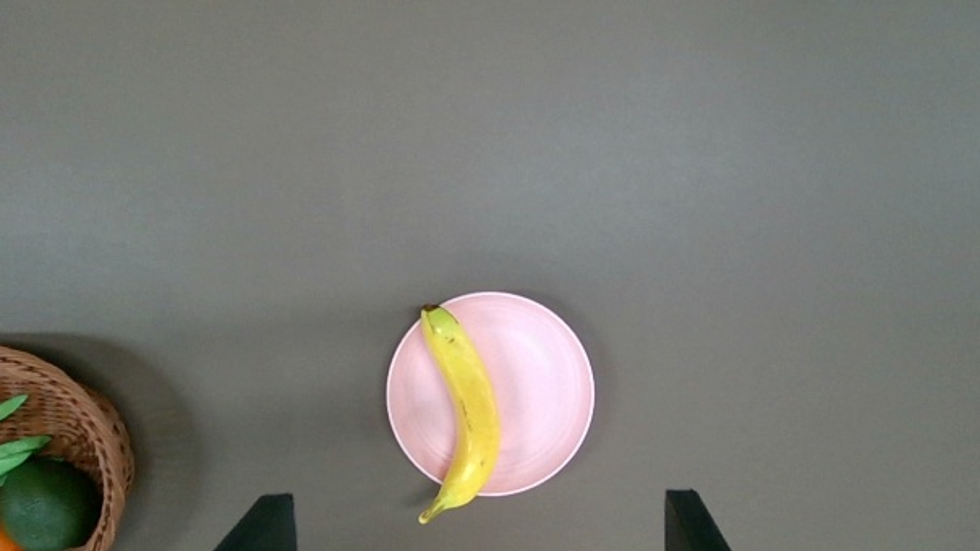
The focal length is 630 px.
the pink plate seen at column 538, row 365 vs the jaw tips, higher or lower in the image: higher
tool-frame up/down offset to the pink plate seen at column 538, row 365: 8.0 cm down
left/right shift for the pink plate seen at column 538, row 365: 3.1 cm to the right
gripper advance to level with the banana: 40.6 cm
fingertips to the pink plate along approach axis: 44.0 cm
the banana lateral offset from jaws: 2.8 cm to the left
